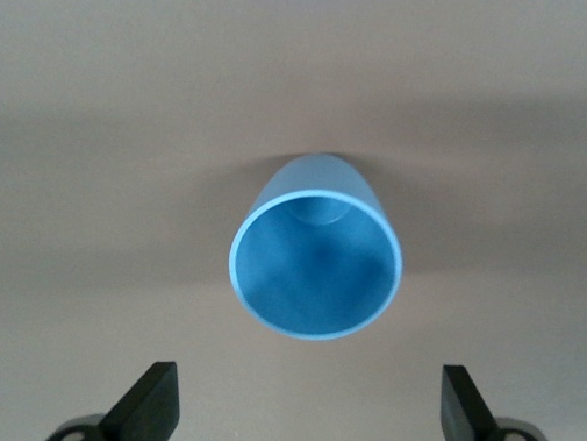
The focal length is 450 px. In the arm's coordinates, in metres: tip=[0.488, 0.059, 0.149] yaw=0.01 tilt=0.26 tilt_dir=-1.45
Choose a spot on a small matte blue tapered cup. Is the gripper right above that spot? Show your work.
Small matte blue tapered cup: pixel (315, 257)
Spot straight below the gripper: (318, 220)
Gap right in the picture ≈ -0.002 m
Gap up in the picture ≈ -0.010 m
Picture right, in the arm's axes = (cos(yaw), sin(yaw)) = (cos(0.01), sin(0.01)) = (1.000, 0.010)
Picture up, in the arm's axes = (-sin(yaw), cos(yaw)) = (-0.010, 1.000)
Move = gap right × picture right + gap up × picture up = -0.002 × (1.000, 0.010) + (-0.010) × (-0.010, 1.000) = (-0.002, -0.010) m
New position = tip + move = (0.488, 0.059) + (-0.002, -0.010) = (0.486, 0.049) m
Length of the move = √((-0.002)² + (-0.010)²) = 0.010 m
Lined up (within 0.02 m)? 0.010 < 0.02, so yes
